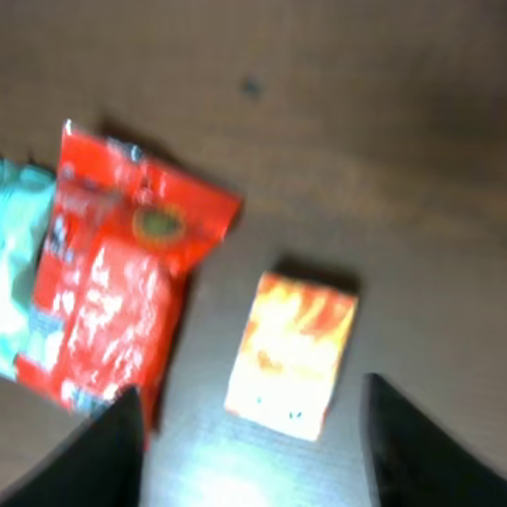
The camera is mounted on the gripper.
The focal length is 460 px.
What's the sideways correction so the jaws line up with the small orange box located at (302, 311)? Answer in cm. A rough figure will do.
3 to the right

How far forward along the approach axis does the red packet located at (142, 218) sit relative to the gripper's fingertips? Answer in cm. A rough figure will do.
17

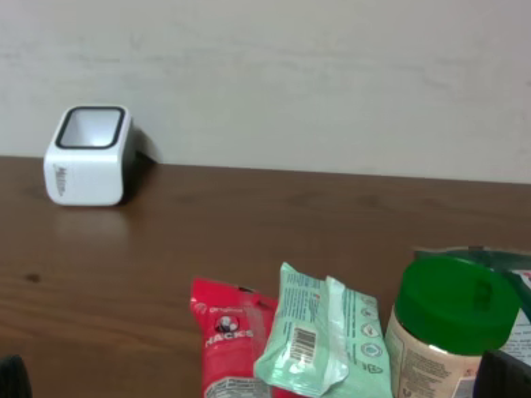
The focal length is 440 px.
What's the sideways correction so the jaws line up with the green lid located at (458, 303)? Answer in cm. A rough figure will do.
12 to the right

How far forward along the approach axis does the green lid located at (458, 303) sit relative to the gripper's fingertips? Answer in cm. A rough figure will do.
14

